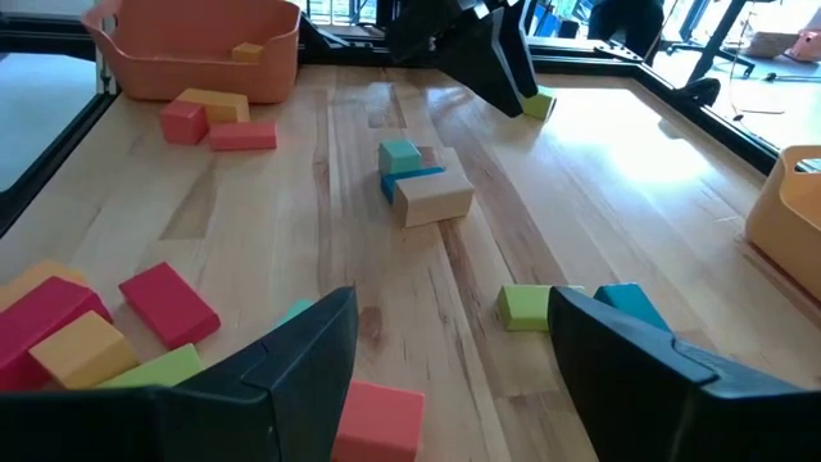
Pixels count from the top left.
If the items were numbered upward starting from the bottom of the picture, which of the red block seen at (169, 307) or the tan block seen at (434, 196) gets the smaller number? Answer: the red block
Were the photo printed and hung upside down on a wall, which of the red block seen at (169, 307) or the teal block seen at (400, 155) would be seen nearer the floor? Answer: the teal block
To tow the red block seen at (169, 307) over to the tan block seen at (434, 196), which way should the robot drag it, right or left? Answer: right
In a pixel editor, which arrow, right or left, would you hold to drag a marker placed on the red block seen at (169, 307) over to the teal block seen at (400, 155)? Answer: right
